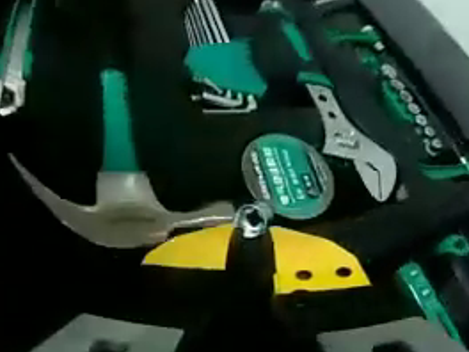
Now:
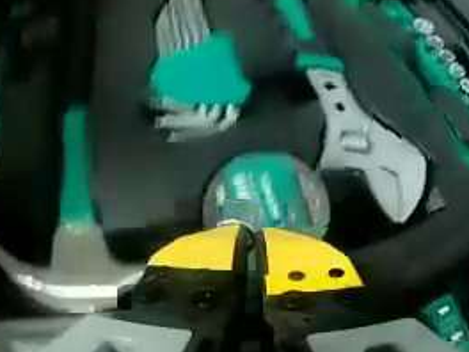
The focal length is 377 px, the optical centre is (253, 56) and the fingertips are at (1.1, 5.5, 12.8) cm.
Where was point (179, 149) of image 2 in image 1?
[214, 120]
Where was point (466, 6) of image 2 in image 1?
[419, 64]
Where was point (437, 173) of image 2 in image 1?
[403, 175]
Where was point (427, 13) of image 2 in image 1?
[391, 62]
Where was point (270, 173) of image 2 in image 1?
[289, 150]
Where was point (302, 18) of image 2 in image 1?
[301, 43]
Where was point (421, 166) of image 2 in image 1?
[393, 167]
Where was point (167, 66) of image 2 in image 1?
[198, 54]
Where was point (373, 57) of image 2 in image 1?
[354, 85]
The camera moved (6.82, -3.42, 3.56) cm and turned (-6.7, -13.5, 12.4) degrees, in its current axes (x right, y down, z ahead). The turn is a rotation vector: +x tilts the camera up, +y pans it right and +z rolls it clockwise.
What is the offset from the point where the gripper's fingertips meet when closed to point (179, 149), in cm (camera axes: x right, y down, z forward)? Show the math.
Match in image 1: (214, 120)
Lens distortion: small
Without the rotation = (214, 120) rotated by (6.7, 13.5, -12.4) degrees = (312, 73)
Disparity in x = 312 − 179 = 133 px
Pixels from centre = 312 − 253 = 59 px
Depth = (focal length × move right − pixels from centre × move ahead) ÷ disparity = (377 × 6.82 − 59 × 3.56) ÷ 133 = (2571.14 − 210.04) ÷ 133 = 2361.1 ÷ 133 = 17.8 cm
Right of the camera ≈ -3.6 cm
Down from the camera ≈ 4.5 cm
Offset = (right, down, depth) − fingertips = (-3.6, 4.5, 17.8) − (1.1, 5.5, 12.8) = (-4.7, -1.0, 5.0) cm
Between the fingers? no
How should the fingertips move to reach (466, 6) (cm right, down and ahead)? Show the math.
Match in image 1: (419, 64)
Lens distortion: too large to triangulate
Depth by eye ≈ 27.6 cm
Right of the camera ≈ 17.7 cm
Down from the camera ≈ -4.2 cm
Offset = (right, down, depth) − fingertips = (17.7, -4.2, 27.6) − (1.1, 5.5, 12.8) = (16.6, -9.7, 14.8) cm
Between the fingers? no
